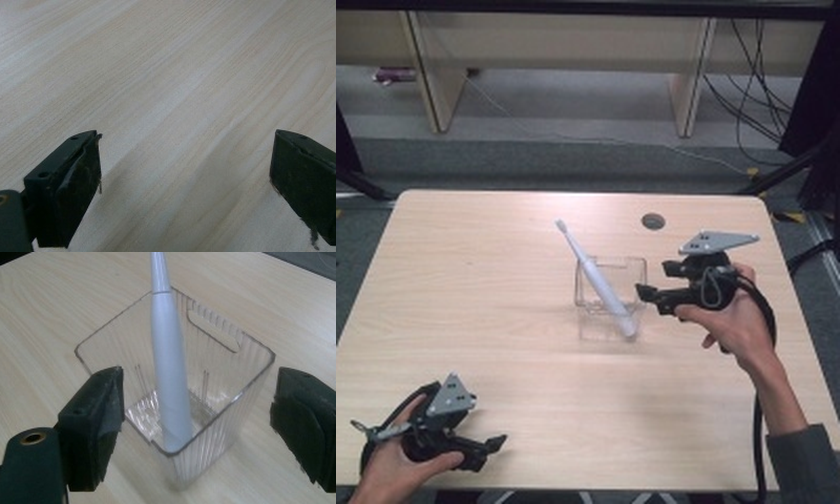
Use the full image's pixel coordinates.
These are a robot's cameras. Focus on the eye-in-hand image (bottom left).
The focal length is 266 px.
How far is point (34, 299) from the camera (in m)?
0.40
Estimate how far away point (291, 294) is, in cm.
37.6
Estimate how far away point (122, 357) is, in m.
0.23
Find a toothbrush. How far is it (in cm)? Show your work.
Pixel: (168, 366)
Opposite edges: (152, 337), (181, 334)
Span in the image = sqrt((181 - 152)^2 + (337 - 334)^2) = 29 px
Actual span: about 2.1 cm
Depth = focal length * actual span / span in the image = 266 * 2.1 / 29 = 19.3 cm
